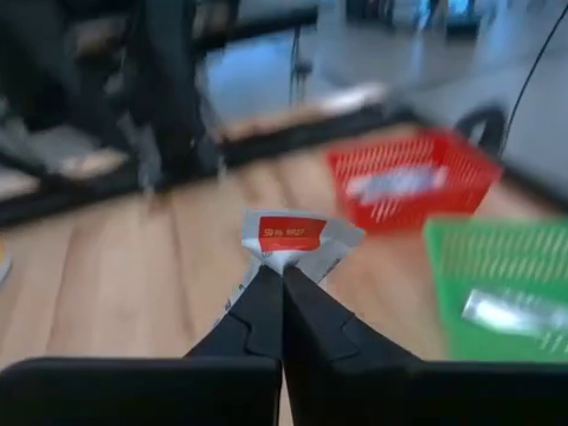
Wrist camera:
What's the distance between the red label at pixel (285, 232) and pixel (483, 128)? around 53.1 centimetres
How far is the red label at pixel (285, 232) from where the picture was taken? around 11.1 centimetres
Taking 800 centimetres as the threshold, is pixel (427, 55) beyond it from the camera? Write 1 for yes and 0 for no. 0
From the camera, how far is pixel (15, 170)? around 46.9 centimetres
